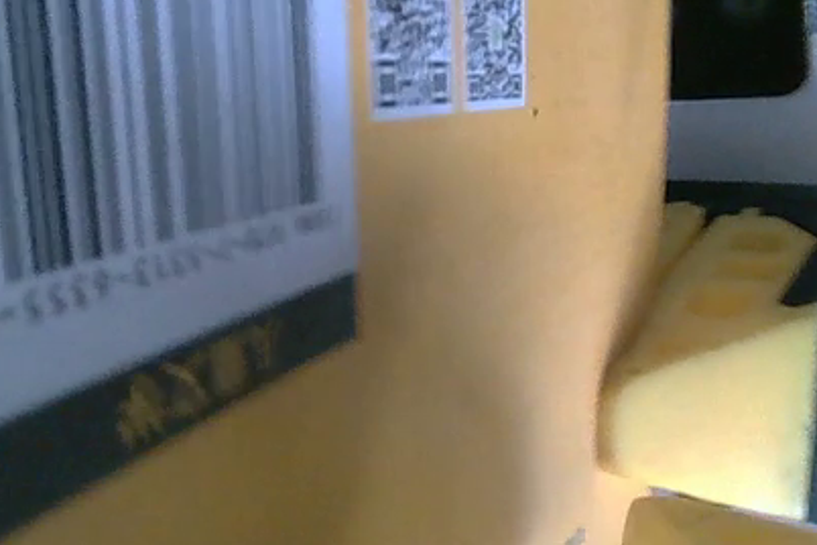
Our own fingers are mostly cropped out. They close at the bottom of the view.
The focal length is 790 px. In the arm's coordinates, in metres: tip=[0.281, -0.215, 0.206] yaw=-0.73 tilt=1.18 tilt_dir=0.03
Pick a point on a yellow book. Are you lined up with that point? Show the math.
Yellow book: pixel (452, 367)
Where the gripper would land, going straight down: (351, 535)
Error right in the image ≈ -0.010 m (measured in the arm's xy plane; from this camera angle, the point appears right of the landing spot)
Error up in the image ≈ 0.018 m
Image right, in the arm's axes = (cos(yaw), sin(yaw)) = (cos(-0.73), sin(-0.73)) = (0.745, -0.667)
Image up, in the arm's axes = (-sin(yaw), cos(yaw)) = (0.667, 0.745)
Move = error right × image right + error up × image up = -0.010 × (0.745, -0.667) + 0.018 × (0.667, 0.745) = (0.005, 0.020) m
New position = tip + move = (0.281, -0.215) + (0.005, 0.020) = (0.286, -0.195) m
Distance to move = √(0.005² + 0.020²) = 0.021 m
Lined up (within 0.02 m)? 0.021 ≥ 0.02, so no
